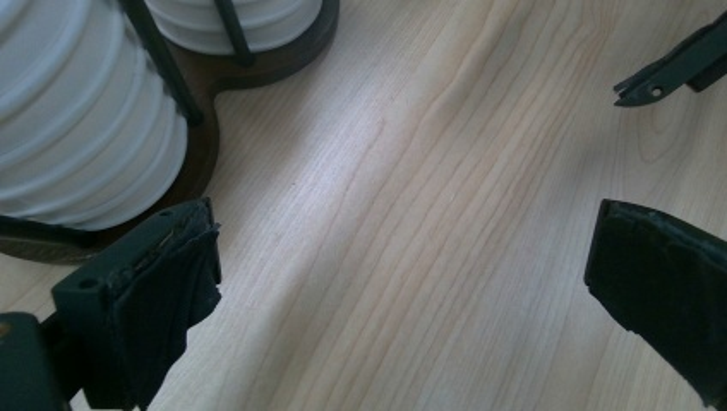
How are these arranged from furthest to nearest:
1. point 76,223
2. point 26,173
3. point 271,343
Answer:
1. point 271,343
2. point 76,223
3. point 26,173

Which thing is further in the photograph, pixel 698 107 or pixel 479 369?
pixel 698 107

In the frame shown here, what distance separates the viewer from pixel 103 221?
13.6cm

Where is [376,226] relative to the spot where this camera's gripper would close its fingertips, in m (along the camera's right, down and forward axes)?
(-0.004, 0.008, 0.056)

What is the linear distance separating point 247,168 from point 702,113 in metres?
0.248

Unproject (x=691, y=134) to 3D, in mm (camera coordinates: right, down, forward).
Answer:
(179, -39, 202)

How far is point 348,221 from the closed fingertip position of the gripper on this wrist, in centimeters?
5.8

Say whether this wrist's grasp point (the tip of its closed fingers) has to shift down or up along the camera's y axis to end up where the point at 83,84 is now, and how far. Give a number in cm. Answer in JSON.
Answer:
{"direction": "up", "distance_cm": 3.3}

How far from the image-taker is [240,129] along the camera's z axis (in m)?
0.175

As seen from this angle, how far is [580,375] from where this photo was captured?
15.8cm

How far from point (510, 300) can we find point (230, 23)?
0.165m

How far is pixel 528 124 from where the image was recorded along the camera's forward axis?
0.633 ft

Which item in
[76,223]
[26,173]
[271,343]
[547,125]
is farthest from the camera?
[547,125]

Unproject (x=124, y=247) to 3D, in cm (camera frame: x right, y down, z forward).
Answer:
(-4.2, 0.7, 6.5)

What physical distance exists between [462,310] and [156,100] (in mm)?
144

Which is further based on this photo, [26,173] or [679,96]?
[679,96]

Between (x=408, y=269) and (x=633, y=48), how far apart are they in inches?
7.50

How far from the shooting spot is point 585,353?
0.527 feet

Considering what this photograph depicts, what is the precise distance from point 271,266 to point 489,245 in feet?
0.321

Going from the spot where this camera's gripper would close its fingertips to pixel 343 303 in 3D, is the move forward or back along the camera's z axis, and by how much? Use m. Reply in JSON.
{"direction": "forward", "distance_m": 0.045}

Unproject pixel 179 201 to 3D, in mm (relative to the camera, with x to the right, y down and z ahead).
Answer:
(-75, -2, 151)

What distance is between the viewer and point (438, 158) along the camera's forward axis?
7.14 inches

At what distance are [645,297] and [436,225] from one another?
0.327 feet

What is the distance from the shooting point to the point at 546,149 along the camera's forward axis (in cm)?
18.9

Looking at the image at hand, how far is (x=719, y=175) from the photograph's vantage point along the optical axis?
19.6cm

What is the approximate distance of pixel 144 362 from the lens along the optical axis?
0.063 metres

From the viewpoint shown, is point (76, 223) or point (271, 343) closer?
point (76, 223)
